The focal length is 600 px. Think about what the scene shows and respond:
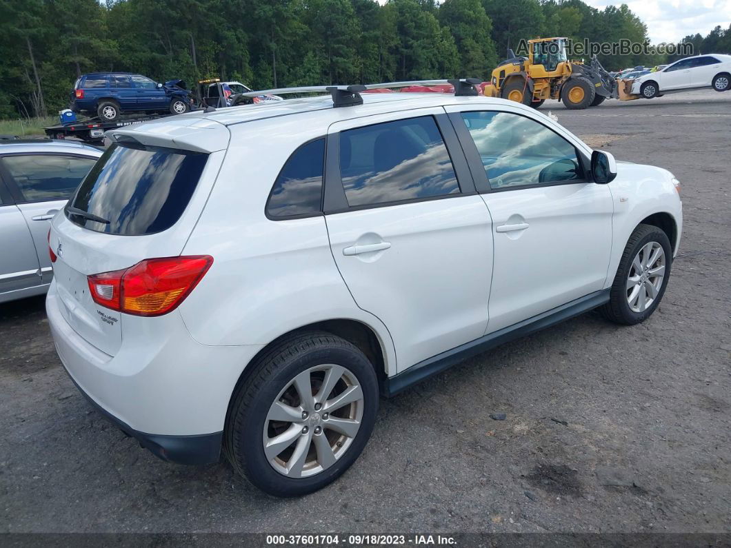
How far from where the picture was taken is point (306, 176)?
2824 mm

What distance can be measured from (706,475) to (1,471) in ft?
11.7

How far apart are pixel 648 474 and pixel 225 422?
2.04 meters

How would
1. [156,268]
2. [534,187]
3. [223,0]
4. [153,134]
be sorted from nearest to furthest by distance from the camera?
[156,268] → [153,134] → [534,187] → [223,0]

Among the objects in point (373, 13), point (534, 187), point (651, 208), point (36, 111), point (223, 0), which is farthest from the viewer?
point (373, 13)

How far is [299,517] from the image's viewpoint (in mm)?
2762

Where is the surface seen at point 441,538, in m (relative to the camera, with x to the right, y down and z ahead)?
(0.33, 1.14, 2.61)

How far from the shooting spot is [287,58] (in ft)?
213

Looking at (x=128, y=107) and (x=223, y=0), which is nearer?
(x=128, y=107)

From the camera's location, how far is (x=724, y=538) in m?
2.52

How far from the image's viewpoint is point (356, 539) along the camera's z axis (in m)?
2.61

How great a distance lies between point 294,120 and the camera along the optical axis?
291 centimetres

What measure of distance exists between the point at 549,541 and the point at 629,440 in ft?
3.09

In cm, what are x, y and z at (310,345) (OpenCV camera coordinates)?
(-25, 32, 270)

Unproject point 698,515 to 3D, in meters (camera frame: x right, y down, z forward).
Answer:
(1.47, 1.06, 2.65)

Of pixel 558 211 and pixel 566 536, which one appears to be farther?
pixel 558 211

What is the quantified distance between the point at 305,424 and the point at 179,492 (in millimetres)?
764

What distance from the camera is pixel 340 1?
6700cm

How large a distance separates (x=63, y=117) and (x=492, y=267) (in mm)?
20516

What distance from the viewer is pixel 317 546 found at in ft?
8.48

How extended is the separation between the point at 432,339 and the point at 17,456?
93.0 inches

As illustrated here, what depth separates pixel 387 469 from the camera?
10.1 ft

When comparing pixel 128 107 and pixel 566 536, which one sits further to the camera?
pixel 128 107
